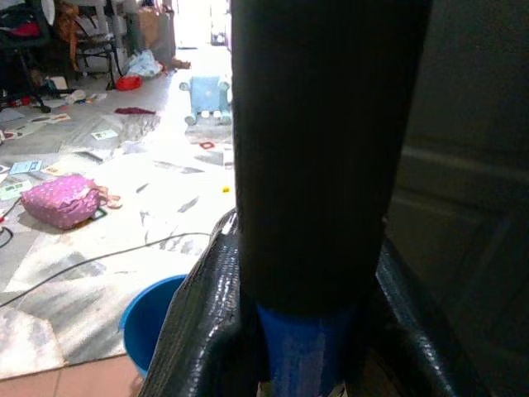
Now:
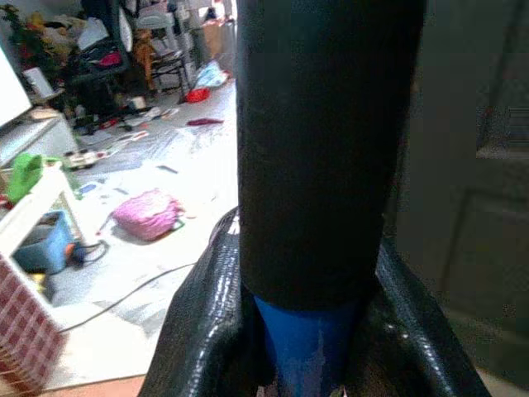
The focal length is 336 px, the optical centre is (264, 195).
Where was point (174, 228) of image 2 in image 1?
[95, 217]
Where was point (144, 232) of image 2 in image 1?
[59, 220]
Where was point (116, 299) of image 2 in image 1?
[19, 292]
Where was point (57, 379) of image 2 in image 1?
out of view
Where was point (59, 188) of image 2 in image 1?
out of view
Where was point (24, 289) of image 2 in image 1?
out of view
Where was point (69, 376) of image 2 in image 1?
out of view
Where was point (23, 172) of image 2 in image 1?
out of view
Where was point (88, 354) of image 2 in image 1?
out of view
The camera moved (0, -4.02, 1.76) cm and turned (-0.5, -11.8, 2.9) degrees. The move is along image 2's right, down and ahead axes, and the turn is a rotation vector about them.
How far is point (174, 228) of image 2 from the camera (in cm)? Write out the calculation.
Match in image 1: (95, 217)
Lens distortion: small
Without the rotation = (95, 217) rotated by (0.5, 11.8, -2.9) degrees = (176, 219)
Disparity in y = 219 - 228 = -9 px, too small to triangulate
Estimated depth ~ 147.8 cm
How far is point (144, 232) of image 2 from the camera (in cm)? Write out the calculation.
Match in image 1: (59, 220)
Lens distortion: small
Without the rotation = (59, 220) rotated by (0.5, 11.8, -2.9) degrees = (146, 223)
Disparity in y = 223 - 232 = -9 px, too small to triangulate
Estimated depth ~ 139.2 cm
